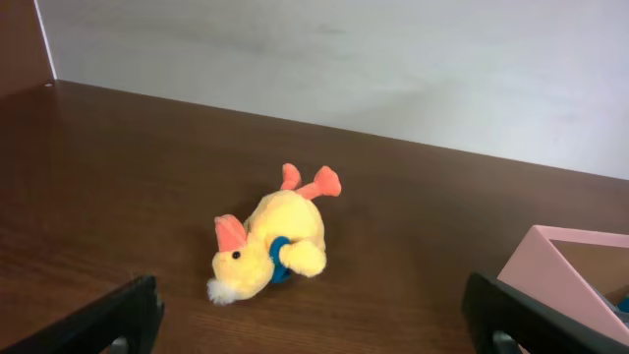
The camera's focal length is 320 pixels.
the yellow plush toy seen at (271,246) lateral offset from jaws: 0.036 m to the left
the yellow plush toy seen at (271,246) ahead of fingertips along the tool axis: 0.144 m
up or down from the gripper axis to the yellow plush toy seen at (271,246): down
